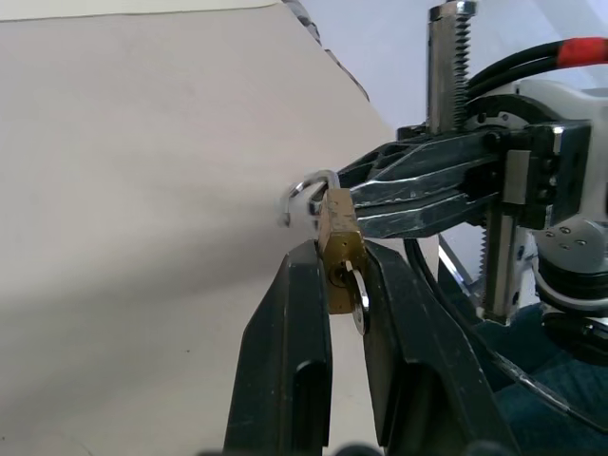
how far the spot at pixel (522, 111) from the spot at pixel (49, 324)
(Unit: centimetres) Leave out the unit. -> 19.4
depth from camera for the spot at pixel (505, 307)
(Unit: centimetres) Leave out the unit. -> 14.5
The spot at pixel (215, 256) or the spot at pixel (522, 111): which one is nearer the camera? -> spot at pixel (522, 111)
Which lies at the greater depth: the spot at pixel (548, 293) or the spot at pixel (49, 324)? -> spot at pixel (548, 293)
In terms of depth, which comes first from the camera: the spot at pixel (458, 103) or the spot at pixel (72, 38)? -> spot at pixel (458, 103)
